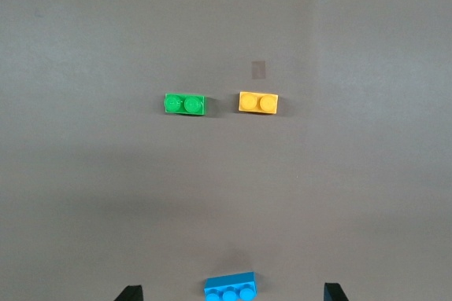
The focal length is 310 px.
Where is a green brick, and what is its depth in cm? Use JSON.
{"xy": [177, 104], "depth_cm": 48.3}
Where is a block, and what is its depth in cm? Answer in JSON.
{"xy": [230, 288], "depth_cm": 57.0}
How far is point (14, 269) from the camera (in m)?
0.589
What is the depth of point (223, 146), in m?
0.549
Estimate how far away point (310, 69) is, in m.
0.525
